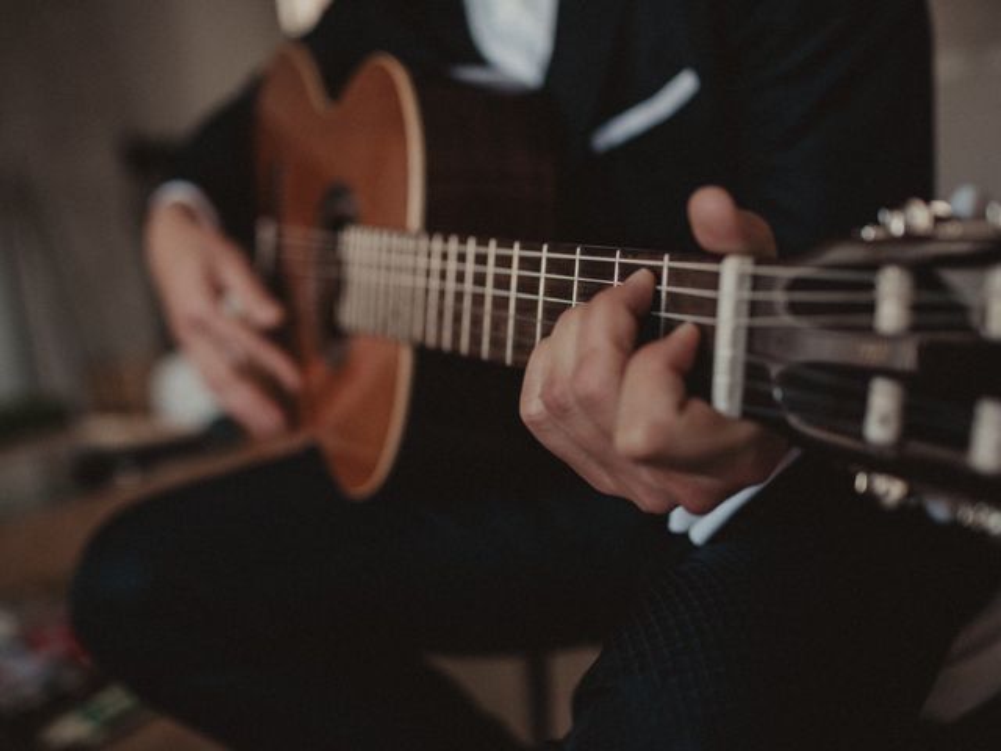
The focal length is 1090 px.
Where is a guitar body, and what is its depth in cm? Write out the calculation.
Location: (412, 193)
Endpoints: (380, 58), (409, 474)
Size in pixels = √((409 − 380)² + (474 − 58)²) = 417 px
Real size ≈ 30.4 cm
Distance from the camera = focal length × real size / size in pixels = 1090 × 30.4 / 417 = 79.5 cm
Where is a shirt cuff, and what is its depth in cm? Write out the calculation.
Location: (723, 510)
Endpoints: (676, 534), (798, 456)
Size in pixels = √((798 − 676)² + (534 − 456)²) = 145 px
Real size ≈ 7.9 cm
Distance from the camera = focal length × real size / size in pixels = 1090 × 7.9 / 145 = 59.4 cm
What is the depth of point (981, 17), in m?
0.984
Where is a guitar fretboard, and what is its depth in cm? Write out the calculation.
Location: (496, 290)
Endpoints: (330, 287), (715, 290)
Size in pixels = √((715 − 330)² + (290 − 287)²) = 385 px
Real size ≈ 21.5 cm
Distance from the camera = focal length × real size / size in pixels = 1090 × 21.5 / 385 = 60.9 cm
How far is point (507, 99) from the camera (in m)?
0.743
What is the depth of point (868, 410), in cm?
44.9
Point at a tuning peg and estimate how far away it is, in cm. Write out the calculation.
Location: (882, 488)
Endpoints: (856, 479), (909, 498)
Size in pixels = √((909 − 856)² + (498 − 479)²) = 56 px
Real size ≈ 2.4 cm
Distance from the camera = focal length × real size / size in pixels = 1090 × 2.4 / 56 = 46.7 cm
